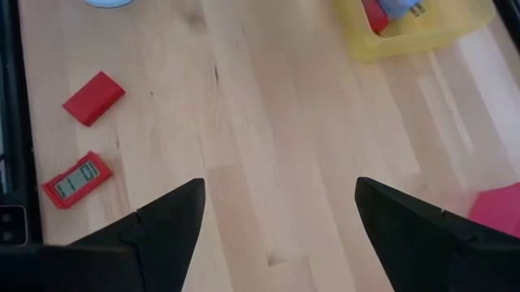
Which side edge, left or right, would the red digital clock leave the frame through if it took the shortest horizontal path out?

left

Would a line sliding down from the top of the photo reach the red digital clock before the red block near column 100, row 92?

no

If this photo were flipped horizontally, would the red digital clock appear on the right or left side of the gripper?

right

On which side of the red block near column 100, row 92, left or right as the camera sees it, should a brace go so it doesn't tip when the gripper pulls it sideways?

right

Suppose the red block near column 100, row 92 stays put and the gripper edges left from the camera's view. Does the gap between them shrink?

yes

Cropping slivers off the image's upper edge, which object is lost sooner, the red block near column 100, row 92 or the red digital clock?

the red block

